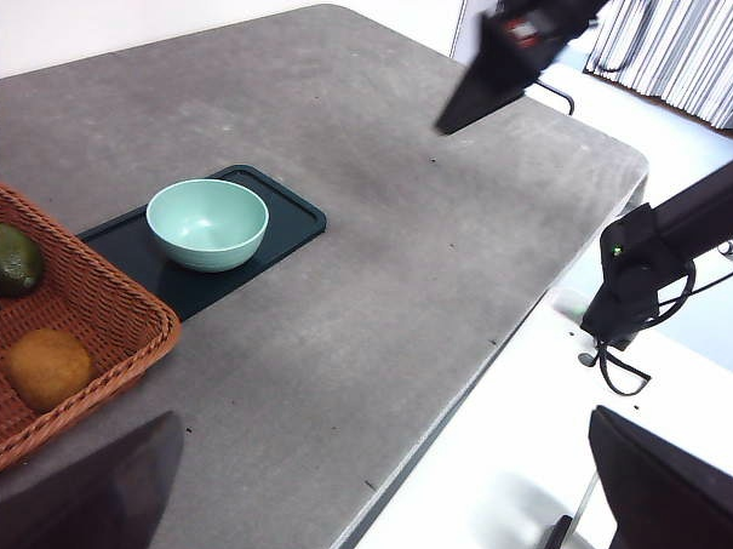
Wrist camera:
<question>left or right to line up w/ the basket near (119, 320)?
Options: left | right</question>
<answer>left</answer>
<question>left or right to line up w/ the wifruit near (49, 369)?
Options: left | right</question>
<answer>left</answer>
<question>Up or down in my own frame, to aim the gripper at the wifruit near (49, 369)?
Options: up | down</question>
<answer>down</answer>
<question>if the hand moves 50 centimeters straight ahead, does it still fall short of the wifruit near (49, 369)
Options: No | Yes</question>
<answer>No</answer>
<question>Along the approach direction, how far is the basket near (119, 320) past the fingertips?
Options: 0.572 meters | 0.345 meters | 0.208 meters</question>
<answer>0.345 meters</answer>
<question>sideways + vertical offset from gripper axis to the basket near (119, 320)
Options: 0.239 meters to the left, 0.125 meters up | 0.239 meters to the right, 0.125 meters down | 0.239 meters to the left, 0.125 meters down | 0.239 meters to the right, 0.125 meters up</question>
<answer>0.239 meters to the left, 0.125 meters down</answer>
